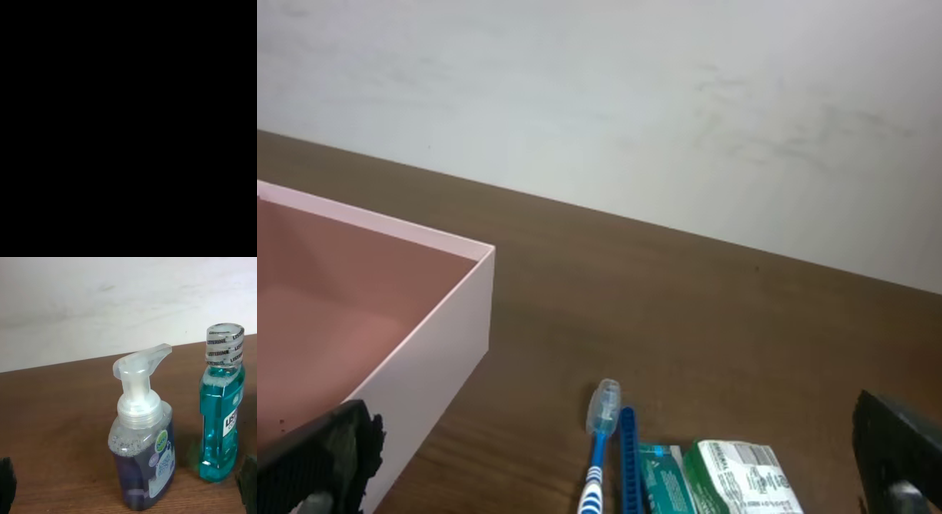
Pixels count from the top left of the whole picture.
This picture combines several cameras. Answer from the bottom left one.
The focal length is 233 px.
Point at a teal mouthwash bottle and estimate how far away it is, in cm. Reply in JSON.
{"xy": [222, 411], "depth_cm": 21.1}
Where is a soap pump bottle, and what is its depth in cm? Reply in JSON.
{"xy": [143, 443], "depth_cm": 20.3}
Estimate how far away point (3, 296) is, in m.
0.549
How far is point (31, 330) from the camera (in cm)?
59.2
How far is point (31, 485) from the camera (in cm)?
30.1
